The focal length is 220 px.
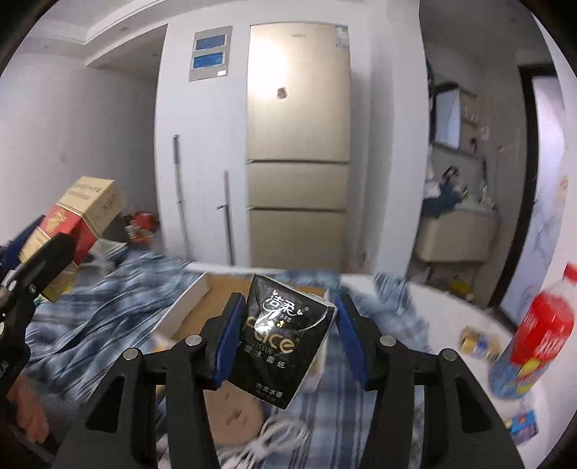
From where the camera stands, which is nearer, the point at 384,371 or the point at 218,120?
the point at 384,371

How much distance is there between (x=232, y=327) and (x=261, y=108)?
111.1cm

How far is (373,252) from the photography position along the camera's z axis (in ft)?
4.611

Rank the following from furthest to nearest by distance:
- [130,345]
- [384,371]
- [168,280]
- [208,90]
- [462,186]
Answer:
[462,186] → [208,90] → [168,280] → [130,345] → [384,371]

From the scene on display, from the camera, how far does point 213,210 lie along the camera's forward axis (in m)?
1.702

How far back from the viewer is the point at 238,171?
157.7 centimetres

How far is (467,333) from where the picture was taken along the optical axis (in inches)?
10.79

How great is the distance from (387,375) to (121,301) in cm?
45.8

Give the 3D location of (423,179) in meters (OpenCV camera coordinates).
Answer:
(0.807, -0.361, 1.098)

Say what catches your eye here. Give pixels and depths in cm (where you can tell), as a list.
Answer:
- tall champagne-coloured refrigerator (296, 144): 101.7 cm
- red-and-blue plastic bottle (533, 339)
- open cardboard box (202, 307): 38.1 cm
- cigarette carton (79, 216)
- striped bed cover (100, 314)

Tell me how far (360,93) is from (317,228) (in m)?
1.109

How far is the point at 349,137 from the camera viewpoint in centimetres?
98.5

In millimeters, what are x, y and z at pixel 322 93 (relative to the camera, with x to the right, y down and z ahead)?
(171, -725, 906)

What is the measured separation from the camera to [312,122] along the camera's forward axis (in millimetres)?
969

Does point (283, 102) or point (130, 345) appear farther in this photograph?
point (283, 102)

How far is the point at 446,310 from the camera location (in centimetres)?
37.0

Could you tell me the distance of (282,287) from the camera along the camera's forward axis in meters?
0.111

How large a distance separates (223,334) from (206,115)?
5.794 ft
